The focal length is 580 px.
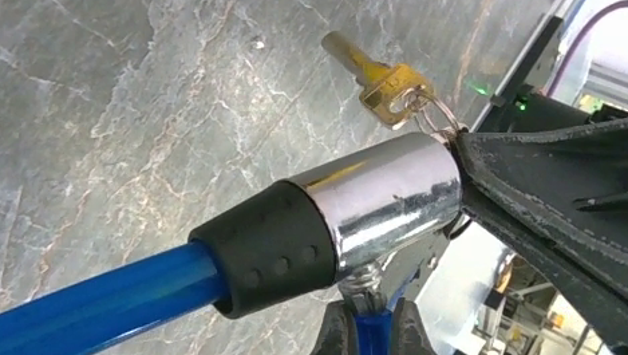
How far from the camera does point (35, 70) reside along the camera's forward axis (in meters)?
0.13

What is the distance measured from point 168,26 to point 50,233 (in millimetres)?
60

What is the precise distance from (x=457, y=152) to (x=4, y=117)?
10.5 centimetres

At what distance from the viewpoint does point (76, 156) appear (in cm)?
14.9

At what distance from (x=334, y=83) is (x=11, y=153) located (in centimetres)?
12.7

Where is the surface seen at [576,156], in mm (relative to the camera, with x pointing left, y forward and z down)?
(-78, 165, -7)

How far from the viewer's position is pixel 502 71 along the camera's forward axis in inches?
16.99

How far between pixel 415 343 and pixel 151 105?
0.319ft

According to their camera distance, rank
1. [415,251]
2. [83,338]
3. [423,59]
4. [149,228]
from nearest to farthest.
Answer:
[83,338]
[149,228]
[423,59]
[415,251]

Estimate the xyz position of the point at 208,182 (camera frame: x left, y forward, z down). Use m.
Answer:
(0.034, 0.195, 0.002)

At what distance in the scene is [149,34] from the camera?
152 mm

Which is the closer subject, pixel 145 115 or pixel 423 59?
pixel 145 115

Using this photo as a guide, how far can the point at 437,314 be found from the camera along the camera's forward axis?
0.60 m

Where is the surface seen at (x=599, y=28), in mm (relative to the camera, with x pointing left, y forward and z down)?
(-353, 698, -184)

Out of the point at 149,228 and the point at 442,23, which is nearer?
the point at 149,228

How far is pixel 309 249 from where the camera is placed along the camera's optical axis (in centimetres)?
11.4

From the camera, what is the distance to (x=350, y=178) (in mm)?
124

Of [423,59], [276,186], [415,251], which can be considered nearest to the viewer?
[276,186]

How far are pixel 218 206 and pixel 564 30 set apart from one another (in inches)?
17.33

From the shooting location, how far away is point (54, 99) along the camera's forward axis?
0.14m

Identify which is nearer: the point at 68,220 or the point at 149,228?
the point at 68,220

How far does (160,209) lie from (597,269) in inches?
5.01

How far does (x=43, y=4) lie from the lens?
0.418 ft
